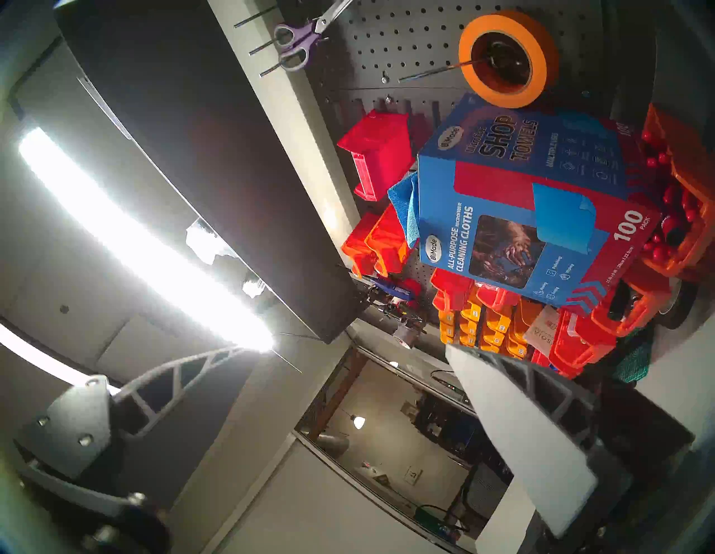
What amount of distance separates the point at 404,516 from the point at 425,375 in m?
1.140

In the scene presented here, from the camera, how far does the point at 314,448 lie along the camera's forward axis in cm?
237.6

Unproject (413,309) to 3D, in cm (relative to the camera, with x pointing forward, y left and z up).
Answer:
(85.4, -19.1, -11.1)

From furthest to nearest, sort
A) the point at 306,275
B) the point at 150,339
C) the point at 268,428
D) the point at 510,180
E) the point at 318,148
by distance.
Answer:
the point at 268,428 → the point at 150,339 → the point at 306,275 → the point at 318,148 → the point at 510,180

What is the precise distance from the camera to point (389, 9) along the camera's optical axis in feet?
1.062

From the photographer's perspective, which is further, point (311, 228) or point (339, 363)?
point (339, 363)

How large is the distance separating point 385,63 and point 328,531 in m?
3.003

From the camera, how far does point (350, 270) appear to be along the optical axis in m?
1.181

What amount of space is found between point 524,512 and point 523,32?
0.911m

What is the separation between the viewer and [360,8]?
341 millimetres

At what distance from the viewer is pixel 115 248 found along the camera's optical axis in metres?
0.619

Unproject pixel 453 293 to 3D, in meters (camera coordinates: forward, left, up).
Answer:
(0.548, -0.206, -0.039)

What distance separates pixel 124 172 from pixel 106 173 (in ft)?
0.305

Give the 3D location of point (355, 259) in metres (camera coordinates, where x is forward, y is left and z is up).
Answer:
(0.692, -0.007, 0.038)

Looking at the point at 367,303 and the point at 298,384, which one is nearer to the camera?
the point at 367,303

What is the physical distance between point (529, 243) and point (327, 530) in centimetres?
283.5

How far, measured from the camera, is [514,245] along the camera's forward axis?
0.958 feet

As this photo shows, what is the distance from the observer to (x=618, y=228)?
0.207 m

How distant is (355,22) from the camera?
1.198 ft

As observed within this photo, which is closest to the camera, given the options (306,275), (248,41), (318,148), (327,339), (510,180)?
(510,180)

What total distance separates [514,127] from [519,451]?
1.089ft

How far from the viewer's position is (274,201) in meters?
0.769

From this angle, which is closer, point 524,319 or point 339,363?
point 524,319
